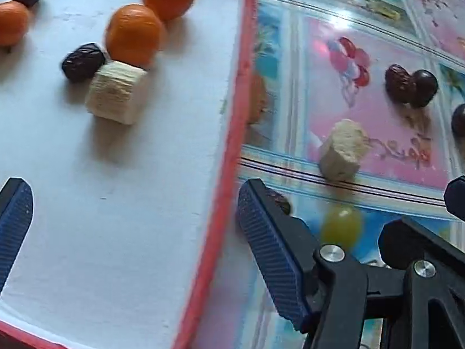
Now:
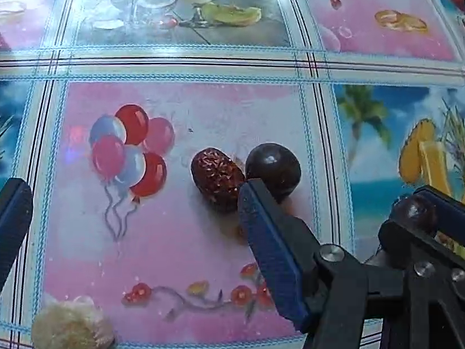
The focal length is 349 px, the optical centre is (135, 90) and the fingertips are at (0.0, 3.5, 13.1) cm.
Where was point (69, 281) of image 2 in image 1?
[325, 127]
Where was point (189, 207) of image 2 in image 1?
[383, 98]
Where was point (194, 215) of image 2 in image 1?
[386, 103]
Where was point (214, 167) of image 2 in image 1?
[402, 72]
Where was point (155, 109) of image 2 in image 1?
[356, 43]
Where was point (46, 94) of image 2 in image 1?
[293, 18]
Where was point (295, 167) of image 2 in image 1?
[434, 88]
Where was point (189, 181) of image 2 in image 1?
[382, 83]
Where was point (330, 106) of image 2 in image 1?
[438, 72]
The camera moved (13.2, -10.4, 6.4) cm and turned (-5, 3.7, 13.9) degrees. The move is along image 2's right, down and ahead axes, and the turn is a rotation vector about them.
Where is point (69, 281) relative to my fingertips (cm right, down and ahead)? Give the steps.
Same point in image 1: (325, 127)
Lens distortion: too large to triangulate
Estimated depth ≈ 13.3 cm
Right of the camera ≈ -2.9 cm
Down from the camera ≈ 8.2 cm
Offset = (right, down, depth) - fingertips = (-2.9, 8.2, 13.3) - (0.0, 3.5, 13.1) = (-2.9, 4.7, 0.2) cm
Is that point where the fingertips would close? no
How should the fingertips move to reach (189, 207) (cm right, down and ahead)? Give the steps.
Same point in image 1: (383, 98)
Lens distortion: too large to triangulate
Estimated depth ≈ 14.6 cm
Right of the camera ≈ 2.4 cm
Down from the camera ≈ 5.1 cm
Offset = (right, down, depth) - fingertips = (2.4, 5.1, 14.6) - (0.0, 3.5, 13.1) = (2.4, 1.6, 1.5) cm
Is that point where the fingertips would close? no
